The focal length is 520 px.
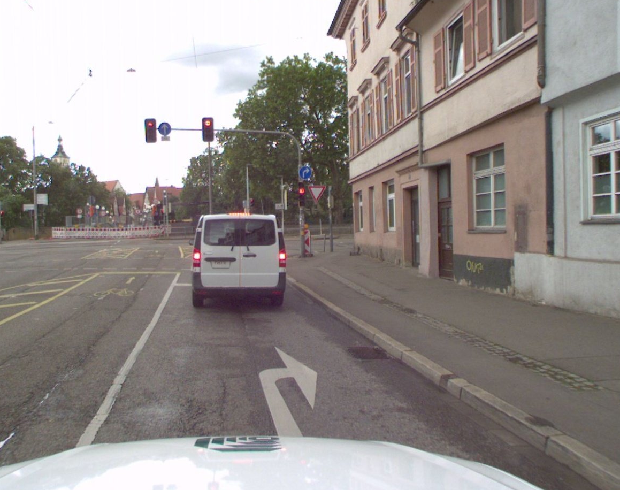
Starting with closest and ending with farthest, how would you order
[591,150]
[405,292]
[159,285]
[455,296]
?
[591,150]
[455,296]
[405,292]
[159,285]

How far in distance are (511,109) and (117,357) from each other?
8.83m

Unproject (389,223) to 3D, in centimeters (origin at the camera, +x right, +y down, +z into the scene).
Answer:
(279, -80, 2004)

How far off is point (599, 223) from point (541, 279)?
5.43 feet

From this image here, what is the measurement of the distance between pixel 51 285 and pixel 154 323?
6.79 meters

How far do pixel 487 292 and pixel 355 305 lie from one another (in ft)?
10.7

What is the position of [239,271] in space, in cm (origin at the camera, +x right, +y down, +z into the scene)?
(-140, 50, 974)

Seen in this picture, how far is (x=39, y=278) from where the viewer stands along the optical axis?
14.9 m

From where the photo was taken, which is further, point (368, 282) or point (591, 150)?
point (368, 282)

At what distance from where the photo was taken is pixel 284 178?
5544cm

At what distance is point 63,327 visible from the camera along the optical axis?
7996 mm

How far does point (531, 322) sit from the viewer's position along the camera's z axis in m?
8.31

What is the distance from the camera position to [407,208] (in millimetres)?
17420

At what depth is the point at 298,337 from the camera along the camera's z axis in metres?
7.71

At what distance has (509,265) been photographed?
11.3 meters

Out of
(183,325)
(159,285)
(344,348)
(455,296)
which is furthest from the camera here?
(159,285)

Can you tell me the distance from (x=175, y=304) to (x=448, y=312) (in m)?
5.32

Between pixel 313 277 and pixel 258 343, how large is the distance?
316 inches

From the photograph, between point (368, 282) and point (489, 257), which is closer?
point (489, 257)

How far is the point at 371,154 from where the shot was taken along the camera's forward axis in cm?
2125

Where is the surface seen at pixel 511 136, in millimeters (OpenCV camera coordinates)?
(3902, -2160, 11159)

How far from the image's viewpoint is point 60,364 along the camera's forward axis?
228 inches

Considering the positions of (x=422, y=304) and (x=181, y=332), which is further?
(x=422, y=304)
